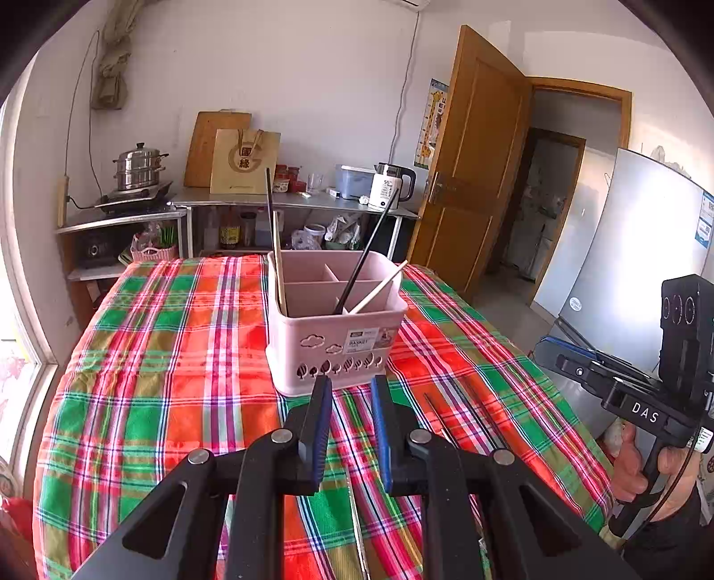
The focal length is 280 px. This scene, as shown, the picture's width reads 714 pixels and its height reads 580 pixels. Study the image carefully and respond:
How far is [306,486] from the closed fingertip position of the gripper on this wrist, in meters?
0.07

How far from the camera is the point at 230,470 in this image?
0.07 meters

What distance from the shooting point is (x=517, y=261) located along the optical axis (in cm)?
339.4

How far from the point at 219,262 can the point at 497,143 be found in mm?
1710

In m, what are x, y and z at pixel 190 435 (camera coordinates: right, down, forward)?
(-0.166, 0.125, 0.223)

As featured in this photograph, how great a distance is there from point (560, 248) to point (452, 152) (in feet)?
6.14

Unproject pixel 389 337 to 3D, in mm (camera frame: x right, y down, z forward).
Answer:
(42, 30, 323)

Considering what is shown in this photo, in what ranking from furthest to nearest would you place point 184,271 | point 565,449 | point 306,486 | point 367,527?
point 184,271 → point 565,449 → point 367,527 → point 306,486

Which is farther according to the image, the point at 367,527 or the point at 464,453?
the point at 367,527

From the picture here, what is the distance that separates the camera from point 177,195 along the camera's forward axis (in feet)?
3.26

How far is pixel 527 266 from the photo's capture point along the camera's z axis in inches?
137.11

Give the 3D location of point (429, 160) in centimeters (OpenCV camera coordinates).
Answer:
(52.2, -105.3, 164.7)

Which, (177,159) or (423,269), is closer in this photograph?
(423,269)

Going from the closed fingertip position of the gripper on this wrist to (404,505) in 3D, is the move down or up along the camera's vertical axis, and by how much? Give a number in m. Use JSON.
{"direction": "down", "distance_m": 0.150}

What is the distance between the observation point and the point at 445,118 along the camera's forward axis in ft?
3.58

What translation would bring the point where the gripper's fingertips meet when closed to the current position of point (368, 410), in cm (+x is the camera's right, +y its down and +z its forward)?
(1.8, 8.0, 17.9)

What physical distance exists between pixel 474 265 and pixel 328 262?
70.32 inches

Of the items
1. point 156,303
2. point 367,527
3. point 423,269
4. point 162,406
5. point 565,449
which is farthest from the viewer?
point 423,269

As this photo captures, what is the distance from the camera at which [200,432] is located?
229 millimetres

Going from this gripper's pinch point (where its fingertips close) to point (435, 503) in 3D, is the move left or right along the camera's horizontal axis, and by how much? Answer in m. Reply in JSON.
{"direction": "right", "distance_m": 0.020}

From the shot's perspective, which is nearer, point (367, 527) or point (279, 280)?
point (367, 527)

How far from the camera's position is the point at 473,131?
1189mm

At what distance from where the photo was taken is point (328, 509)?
200 millimetres

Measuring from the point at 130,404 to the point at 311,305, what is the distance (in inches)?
9.85

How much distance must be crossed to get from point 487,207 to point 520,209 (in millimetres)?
2003

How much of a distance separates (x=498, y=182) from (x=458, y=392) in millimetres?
1710

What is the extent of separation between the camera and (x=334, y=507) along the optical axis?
0.20 metres
